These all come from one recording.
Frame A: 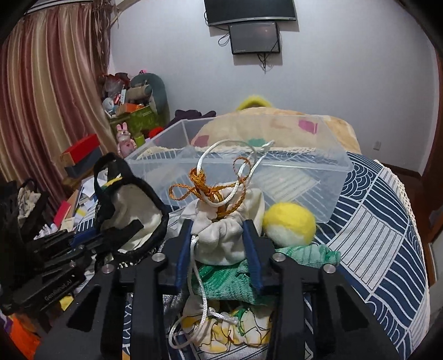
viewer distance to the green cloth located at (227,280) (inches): 3.8
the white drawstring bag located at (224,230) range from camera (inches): 3.9
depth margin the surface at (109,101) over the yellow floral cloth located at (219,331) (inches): 54.3
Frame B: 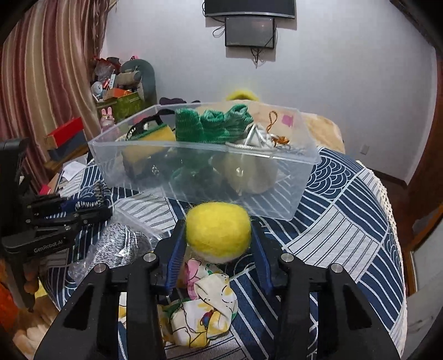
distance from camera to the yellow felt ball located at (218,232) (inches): 4.0
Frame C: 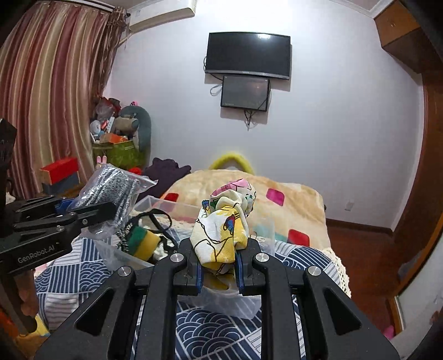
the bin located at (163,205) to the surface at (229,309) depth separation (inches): 6.2
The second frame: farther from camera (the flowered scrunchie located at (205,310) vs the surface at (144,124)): surface at (144,124)
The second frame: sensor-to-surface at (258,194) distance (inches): 5.7
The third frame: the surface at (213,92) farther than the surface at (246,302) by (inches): 48.3
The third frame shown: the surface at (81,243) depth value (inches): 10.5
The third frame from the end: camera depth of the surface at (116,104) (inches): 57.3
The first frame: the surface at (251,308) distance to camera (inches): 3.6
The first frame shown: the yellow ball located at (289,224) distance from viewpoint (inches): 4.6
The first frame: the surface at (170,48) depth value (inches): 48.5
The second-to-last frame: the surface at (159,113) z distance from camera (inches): 9.9
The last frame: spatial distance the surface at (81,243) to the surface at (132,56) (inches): 83.1
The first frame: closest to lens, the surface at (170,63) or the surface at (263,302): surface at (263,302)
